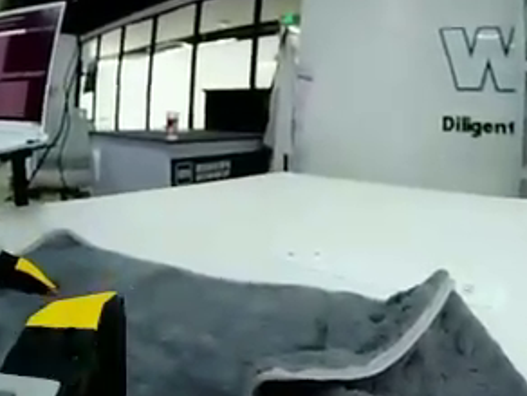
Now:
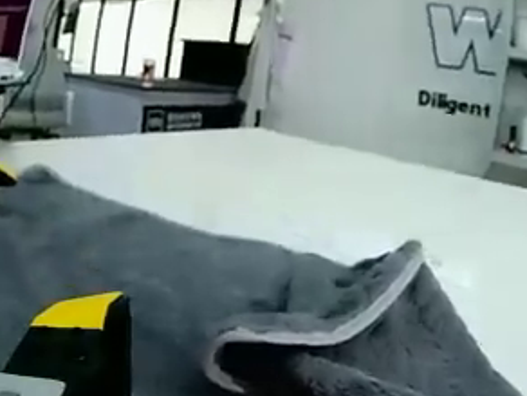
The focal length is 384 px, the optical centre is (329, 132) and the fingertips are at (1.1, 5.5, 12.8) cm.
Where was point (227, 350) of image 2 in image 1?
[264, 389]
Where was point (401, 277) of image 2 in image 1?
[431, 307]
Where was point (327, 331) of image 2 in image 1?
[361, 365]
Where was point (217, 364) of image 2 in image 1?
out of view
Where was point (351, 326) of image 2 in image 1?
[383, 358]
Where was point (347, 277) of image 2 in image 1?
[381, 312]
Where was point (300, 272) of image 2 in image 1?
[336, 311]
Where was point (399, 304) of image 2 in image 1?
[431, 333]
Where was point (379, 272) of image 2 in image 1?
[408, 305]
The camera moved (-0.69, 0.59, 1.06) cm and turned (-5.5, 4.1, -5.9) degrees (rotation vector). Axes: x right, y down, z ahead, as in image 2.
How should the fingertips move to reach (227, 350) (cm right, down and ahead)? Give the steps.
In image 1: (264, 389)
Lens distortion: too large to triangulate
Depth by eye ≈ 15.6 cm
Right of the camera ≈ -4.8 cm
Down from the camera ≈ 10.3 cm
Offset = (right, down, depth) − fingertips = (-4.8, 10.3, 15.6) − (1.1, 5.5, 12.8) = (-5.9, 4.8, 2.8) cm
Between the fingers? no
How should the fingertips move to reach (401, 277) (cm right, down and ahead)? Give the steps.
In image 1: (431, 307)
Lens distortion: too large to triangulate
Depth by eye ≈ 22.5 cm
Right of the camera ≈ 4.5 cm
Down from the camera ≈ 9.0 cm
Offset = (right, down, depth) − fingertips = (4.5, 9.0, 22.5) − (1.1, 5.5, 12.8) = (3.4, 3.5, 9.7) cm
Between the fingers? no
